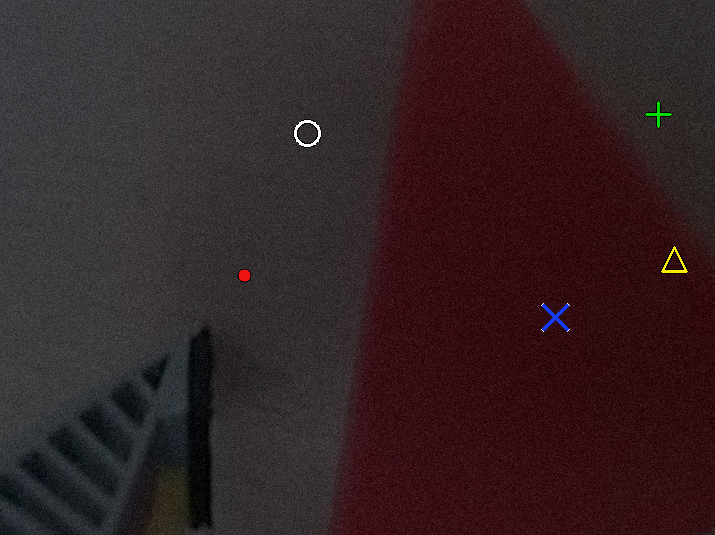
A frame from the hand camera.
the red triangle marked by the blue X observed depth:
4.7in
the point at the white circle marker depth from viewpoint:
4.5in
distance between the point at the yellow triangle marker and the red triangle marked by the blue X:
0.5in
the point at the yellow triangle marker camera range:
4.7in
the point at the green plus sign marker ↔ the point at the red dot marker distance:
1.7in
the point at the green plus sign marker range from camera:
4.5in
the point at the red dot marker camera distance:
4.8in
